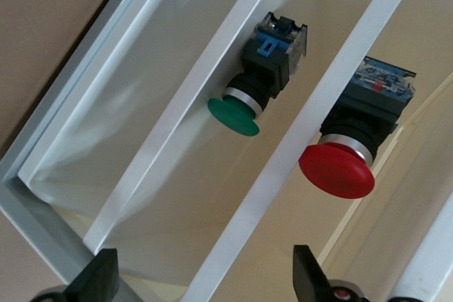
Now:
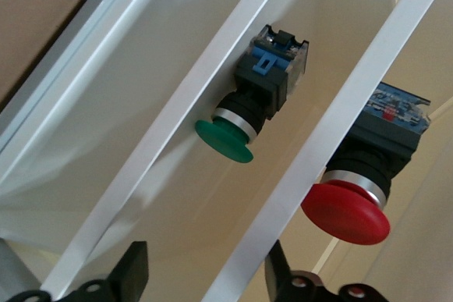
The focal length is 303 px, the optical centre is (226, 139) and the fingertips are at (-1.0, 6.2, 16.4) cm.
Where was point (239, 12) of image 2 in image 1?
[243, 2]
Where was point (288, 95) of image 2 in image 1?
[290, 75]
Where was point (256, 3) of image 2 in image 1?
out of view
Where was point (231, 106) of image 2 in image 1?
[238, 85]
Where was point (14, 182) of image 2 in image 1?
[55, 157]
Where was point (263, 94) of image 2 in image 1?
[266, 74]
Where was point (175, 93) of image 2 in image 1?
[189, 74]
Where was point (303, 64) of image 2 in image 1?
[304, 46]
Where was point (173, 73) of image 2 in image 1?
[187, 61]
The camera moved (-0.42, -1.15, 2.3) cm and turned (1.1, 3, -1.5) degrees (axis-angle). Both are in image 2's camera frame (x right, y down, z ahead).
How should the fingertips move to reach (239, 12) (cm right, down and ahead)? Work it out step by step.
Match in image 1: (243, 2)
Lens distortion: small
Without the rotation = (243, 2) rotated by (-1.1, -3, 1.5) degrees = (231, 9)
Disparity in x = 231 - 239 = -8 px, too small to triangulate
Estimated depth ≈ 15.1 cm
Right of the camera = (x - centre x) · depth / focal length = (239 - 226) · 15.1 / 303 = 0.6 cm
Down from the camera = (y - centre y) · depth / focal length = (12 - 139) · 15.1 / 303 = -6.3 cm
From the fingertips = (right, down, depth) - fingertips = (0.6, -6.3, 15.1) - (-1.0, 6.2, 16.4) = (1.6, -12.5, -1.3) cm
Is that point where the fingertips would close? no
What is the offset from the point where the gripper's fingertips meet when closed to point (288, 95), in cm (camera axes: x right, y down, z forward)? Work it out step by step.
Match in image 1: (290, 75)
Lens distortion: small
Without the rotation = (290, 75) rotated by (-1.1, -3, 1.5) degrees = (275, 83)
Disparity in x = 275 - 288 = -13 px
Pixels from centre = 275 - 226 = 49 px
Depth = (focal length · move right - pixels from centre · move ahead) / disparity = (303 · (-0.42) - 49 · 2.3) / (-13) = (-127.26 - 112.7) / (-13) = -239.96 / (-13) = 18.5 cm
Right of the camera = (x - centre x) · depth / focal length = (288 - 226) · 18.5 / 303 = 3.8 cm
Down from the camera = (y - centre y) · depth / focal length = (95 - 139) · 18.5 / 303 = -2.7 cm
From the fingertips = (right, down, depth) - fingertips = (3.8, -2.7, 18.5) - (-1.0, 6.2, 16.4) = (4.8, -8.9, 2.1) cm
Is that point where the fingertips would close? no
